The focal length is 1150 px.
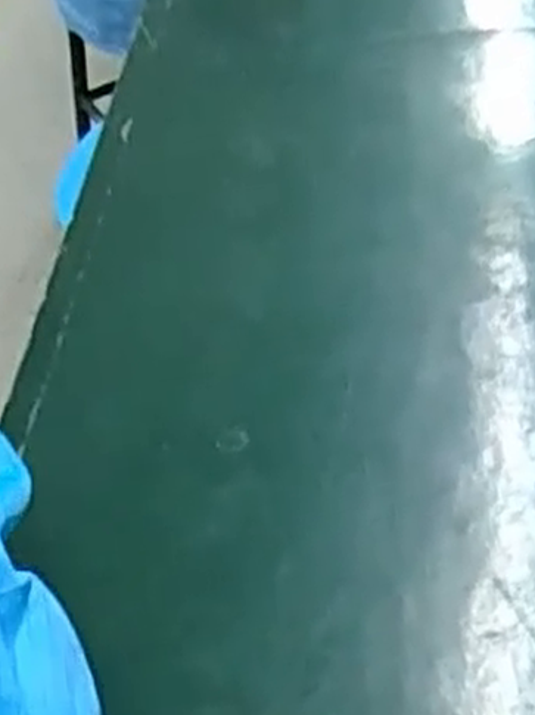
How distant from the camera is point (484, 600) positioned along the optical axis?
385 millimetres

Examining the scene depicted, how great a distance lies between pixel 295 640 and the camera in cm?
38.8

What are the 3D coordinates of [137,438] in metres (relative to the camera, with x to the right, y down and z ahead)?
(-0.051, 0.033, 0.461)

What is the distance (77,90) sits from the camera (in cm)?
169.3

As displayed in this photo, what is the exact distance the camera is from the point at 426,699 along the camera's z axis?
1.199 ft

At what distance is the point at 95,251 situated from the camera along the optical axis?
557 mm

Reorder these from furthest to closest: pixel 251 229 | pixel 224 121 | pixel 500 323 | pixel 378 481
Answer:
pixel 224 121
pixel 251 229
pixel 500 323
pixel 378 481

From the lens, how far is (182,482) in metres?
0.44

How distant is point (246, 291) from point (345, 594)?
6.89 inches

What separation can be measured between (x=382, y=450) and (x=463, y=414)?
35mm

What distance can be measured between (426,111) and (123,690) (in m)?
0.36

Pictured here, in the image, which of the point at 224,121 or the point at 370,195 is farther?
the point at 224,121

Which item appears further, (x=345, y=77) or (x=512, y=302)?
(x=345, y=77)

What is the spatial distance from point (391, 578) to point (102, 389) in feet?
0.51

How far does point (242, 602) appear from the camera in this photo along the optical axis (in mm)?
400

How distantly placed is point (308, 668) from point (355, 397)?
125mm

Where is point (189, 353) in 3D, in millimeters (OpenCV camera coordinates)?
(-33, -1, 499)

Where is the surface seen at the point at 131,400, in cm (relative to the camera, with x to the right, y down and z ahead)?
(-5.5, 1.8, 47.9)

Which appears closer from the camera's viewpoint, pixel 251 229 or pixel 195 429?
pixel 195 429

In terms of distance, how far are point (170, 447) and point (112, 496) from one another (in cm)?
3.3

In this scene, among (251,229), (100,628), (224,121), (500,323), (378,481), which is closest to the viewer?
(100,628)

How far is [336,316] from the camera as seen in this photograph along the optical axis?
0.51 meters

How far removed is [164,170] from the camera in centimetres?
60.2
